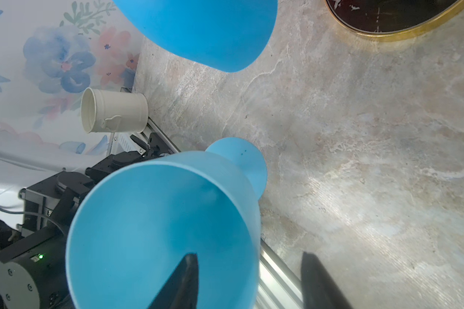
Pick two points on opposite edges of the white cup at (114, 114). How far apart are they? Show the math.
Real size ≈ 8.3 cm
Endpoints: (114, 91), (114, 131)
Size in pixels = 131 - 91 = 40 px
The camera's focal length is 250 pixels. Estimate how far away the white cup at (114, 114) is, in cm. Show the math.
Distance = focal length * real size / size in pixels = 250 * 8.3 / 40 = 51.9 cm
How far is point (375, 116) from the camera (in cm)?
26.7
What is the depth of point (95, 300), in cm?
11.4
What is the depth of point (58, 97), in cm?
59.8
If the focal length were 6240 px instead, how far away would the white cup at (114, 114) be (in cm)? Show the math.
Distance = focal length * real size / size in pixels = 6240 * 8.3 / 40 = 1294.8 cm
